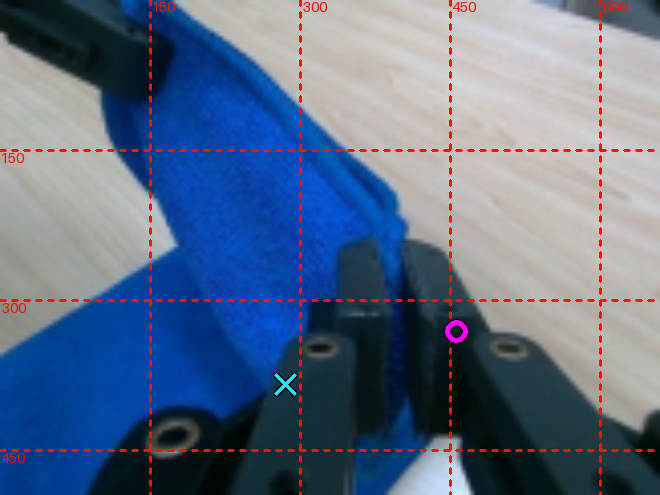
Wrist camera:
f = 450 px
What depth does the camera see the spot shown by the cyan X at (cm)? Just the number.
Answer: 6.2
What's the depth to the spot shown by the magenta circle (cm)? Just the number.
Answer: 7.4
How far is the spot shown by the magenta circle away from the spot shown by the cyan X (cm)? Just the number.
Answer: 3.0
